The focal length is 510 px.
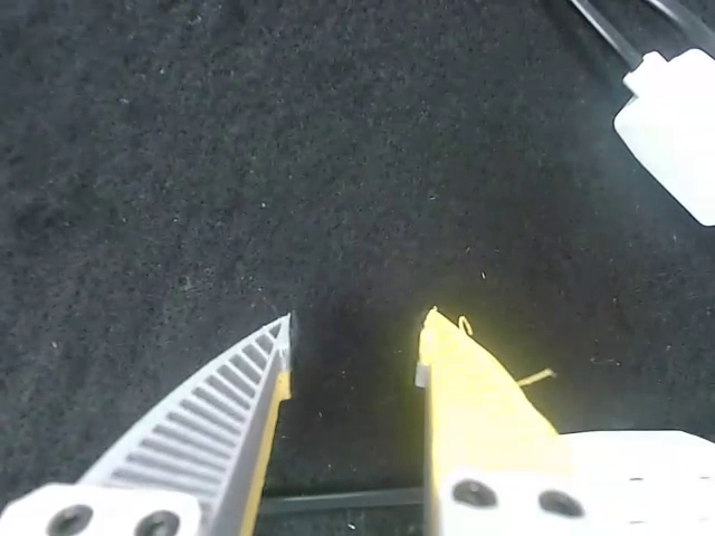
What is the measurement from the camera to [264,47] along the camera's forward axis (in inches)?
5.58

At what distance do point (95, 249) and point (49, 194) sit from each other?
1.8 cm

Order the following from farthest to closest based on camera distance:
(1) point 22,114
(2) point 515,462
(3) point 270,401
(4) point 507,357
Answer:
(4) point 507,357
(1) point 22,114
(3) point 270,401
(2) point 515,462

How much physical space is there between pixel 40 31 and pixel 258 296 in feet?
0.292

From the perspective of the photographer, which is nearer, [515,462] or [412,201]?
[515,462]

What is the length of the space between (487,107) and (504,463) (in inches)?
4.21

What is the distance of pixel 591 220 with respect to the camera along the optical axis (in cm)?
15.9

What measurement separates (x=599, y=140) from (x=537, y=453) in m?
0.112

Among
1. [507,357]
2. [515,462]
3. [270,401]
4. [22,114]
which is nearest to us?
[515,462]

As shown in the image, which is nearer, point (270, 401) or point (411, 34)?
point (270, 401)

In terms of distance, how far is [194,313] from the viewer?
13.8 cm

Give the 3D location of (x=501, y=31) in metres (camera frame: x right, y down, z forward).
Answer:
(0.047, -0.069, 0.154)

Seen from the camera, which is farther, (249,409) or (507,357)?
(507,357)

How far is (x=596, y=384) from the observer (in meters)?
0.158

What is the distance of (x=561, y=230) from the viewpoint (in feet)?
0.515

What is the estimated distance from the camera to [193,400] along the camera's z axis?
9.8 cm

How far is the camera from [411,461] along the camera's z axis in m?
0.148

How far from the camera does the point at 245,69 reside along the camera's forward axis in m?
0.141

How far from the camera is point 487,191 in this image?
153 millimetres

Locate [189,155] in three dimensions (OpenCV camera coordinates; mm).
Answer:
(-42, -28, 138)

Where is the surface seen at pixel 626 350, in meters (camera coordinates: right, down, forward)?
(0.088, 0.028, 0.160)

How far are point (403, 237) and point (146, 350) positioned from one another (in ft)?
0.254

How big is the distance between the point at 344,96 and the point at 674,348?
131mm
